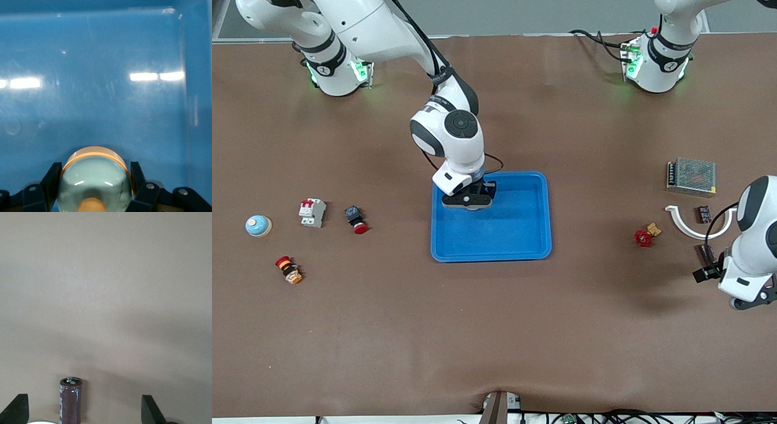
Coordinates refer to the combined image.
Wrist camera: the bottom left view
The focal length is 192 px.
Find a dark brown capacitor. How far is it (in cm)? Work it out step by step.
Pixel: (70, 402)
Edge pixels: (60, 403), (81, 403)
Apparent span = 81 - 60 = 21 px
True span ≈ 2.9 cm
Distance from the camera = focal length · true span / apparent span = 192 · 2.9 / 21 = 26.5 cm
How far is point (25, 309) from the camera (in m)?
0.272
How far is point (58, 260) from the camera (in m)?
0.253
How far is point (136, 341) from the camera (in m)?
0.243
